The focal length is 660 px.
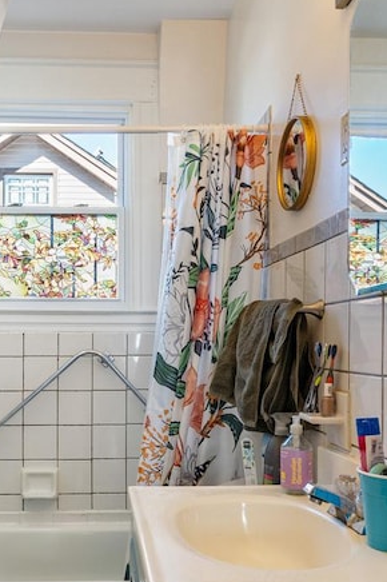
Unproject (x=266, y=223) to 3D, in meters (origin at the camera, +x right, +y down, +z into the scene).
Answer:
(0.23, -0.21, 2.19)

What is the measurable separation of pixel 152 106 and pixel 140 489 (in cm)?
205

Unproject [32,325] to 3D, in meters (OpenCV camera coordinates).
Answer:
(-0.71, 0.15, 2.87)

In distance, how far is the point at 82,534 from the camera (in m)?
2.68

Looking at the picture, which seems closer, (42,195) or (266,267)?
(266,267)

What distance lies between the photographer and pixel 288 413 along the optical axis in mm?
1666

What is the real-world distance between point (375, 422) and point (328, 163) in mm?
668

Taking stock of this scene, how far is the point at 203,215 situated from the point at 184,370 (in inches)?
20.3

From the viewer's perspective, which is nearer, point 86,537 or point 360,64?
point 360,64

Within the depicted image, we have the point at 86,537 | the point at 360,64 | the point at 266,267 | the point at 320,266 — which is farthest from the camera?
the point at 86,537

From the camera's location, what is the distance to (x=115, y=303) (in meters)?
2.95

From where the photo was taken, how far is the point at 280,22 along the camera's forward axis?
2.04 metres

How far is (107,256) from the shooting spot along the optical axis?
119 inches

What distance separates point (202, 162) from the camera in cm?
223

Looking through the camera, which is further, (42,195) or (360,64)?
(42,195)

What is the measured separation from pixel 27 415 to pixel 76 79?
4.97 feet

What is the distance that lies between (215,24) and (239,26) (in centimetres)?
31

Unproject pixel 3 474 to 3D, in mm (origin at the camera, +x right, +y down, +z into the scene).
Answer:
(-813, 785, 2736)

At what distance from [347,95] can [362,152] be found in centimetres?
19

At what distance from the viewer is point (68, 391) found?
280cm

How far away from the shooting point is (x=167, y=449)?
216 cm

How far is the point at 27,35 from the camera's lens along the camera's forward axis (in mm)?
2965

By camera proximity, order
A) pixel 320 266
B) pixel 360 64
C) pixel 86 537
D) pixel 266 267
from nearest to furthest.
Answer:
pixel 360 64 → pixel 320 266 → pixel 266 267 → pixel 86 537
